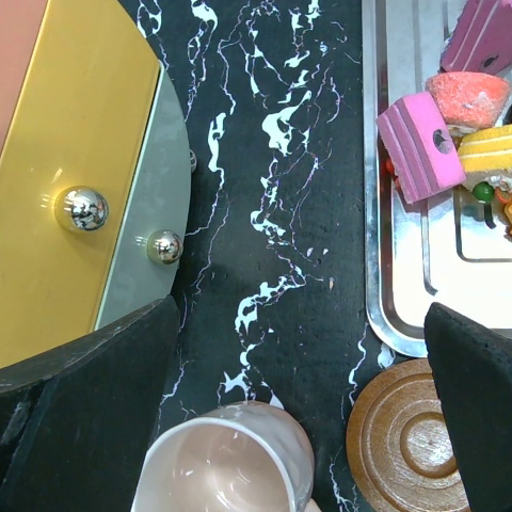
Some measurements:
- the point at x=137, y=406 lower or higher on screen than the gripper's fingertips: Lower.
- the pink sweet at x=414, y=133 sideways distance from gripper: 0.072 m right.
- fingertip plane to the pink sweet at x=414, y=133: 0.153 m.
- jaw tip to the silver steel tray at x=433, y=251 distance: 0.177 m.
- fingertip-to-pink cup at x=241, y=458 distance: 0.187 m.
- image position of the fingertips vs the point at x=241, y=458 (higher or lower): Higher.
